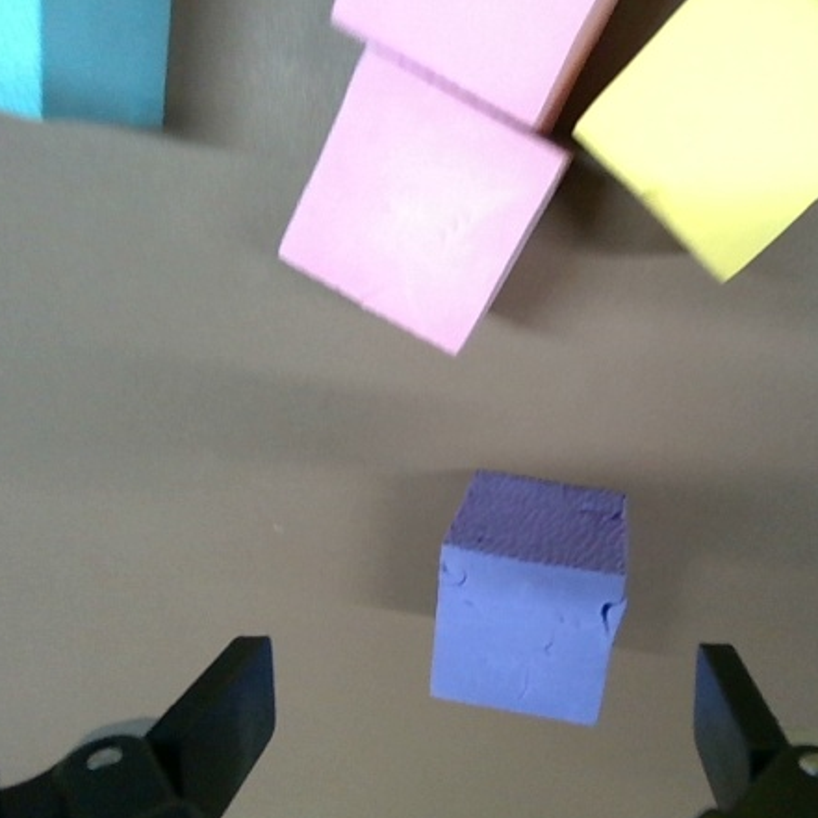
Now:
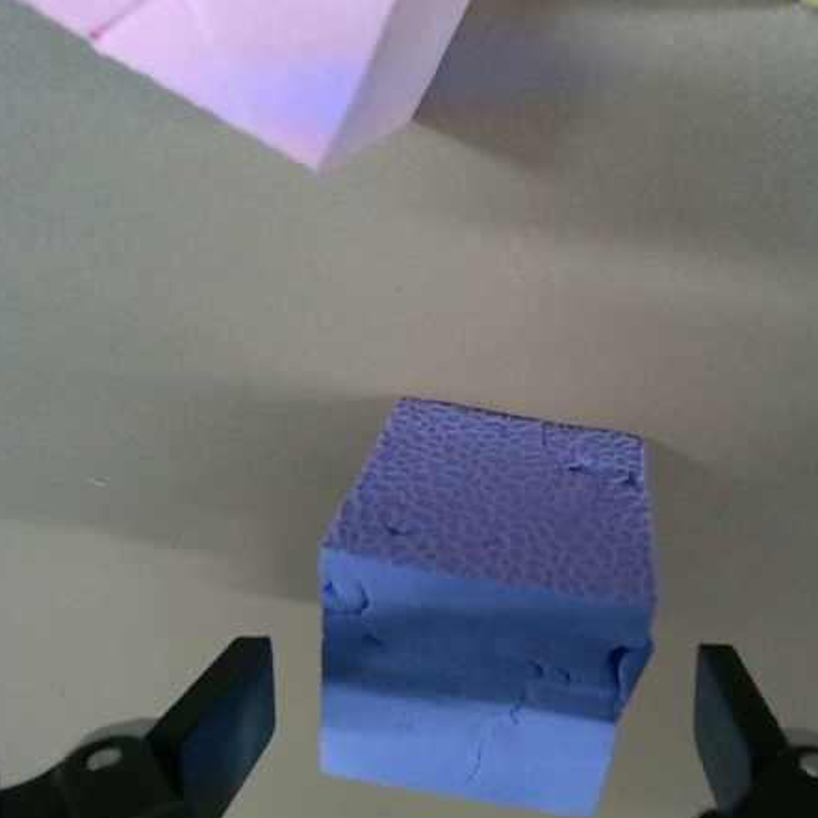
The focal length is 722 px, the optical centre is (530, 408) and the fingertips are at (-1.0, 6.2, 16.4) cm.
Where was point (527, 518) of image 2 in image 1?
[556, 534]
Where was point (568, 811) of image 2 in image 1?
[581, 719]
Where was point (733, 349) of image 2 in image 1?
[677, 440]
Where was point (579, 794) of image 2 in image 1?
[587, 705]
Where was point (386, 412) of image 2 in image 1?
[468, 479]
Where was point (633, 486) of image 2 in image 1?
[617, 519]
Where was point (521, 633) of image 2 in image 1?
[552, 596]
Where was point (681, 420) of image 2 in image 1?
[648, 484]
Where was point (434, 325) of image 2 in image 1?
[498, 426]
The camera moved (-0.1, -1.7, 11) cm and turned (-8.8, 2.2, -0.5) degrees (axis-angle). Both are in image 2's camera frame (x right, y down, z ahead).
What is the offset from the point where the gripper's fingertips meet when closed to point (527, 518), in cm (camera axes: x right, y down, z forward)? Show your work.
Same point in image 1: (556, 534)
Lens distortion: small
With the camera's turn undone = (556, 534) rotated by (8.8, -2.2, 0.5) degrees = (527, 422)
Shift in y = 422 - 518 = -96 px
Pixels from centre = 422 - 408 = 14 px
Depth = (focal length × move down - pixels from centre × move ahead) / shift = (722 × (-1.7) - 14 × 11) / (-96) = (-1227.4 - 154) / (-96) = -1381.4 / (-96) = 14.4 cm
Right of the camera = (x - centre x) × depth / focal length = (527 - 530) × 14.4 / 722 = -0.1 cm
Down from the camera = (y - centre y) × depth / focal length = (518 - 408) × 14.4 / 722 = 2.2 cm
Offset = (right, down, depth) - fingertips = (-0.1, 2.2, 14.4) - (-1.0, 6.2, 16.4) = (0.9, -4.0, -2.0) cm
Is that point where the fingertips would close? no
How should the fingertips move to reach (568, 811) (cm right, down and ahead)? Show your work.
Same point in image 1: (581, 719)
Lens distortion: small
With the camera's turn undone = (581, 719) rotated by (8.8, -2.2, 0.5) degrees = (549, 595)
Shift in y = 595 - 811 = -216 px
Pixels from centre = 595 - 408 = 187 px
Depth = (focal length × move down - pixels from centre × move ahead) / shift = (722 × (-1.7) - 187 × 11) / (-216) = (-1227.4 - 2057) / (-216) = -3284.4 / (-216) = 15.2 cm
Right of the camera = (x - centre x) × depth / focal length = (568 - 530) × 15.2 / 722 = 0.8 cm
Down from the camera = (y - centre y) × depth / focal length = (811 - 408) × 15.2 / 722 = 8.5 cm
Offset = (right, down, depth) - fingertips = (0.8, 8.5, 15.2) - (-1.0, 6.2, 16.4) = (1.8, 2.3, -1.2) cm
Is that point where the fingertips would close? no
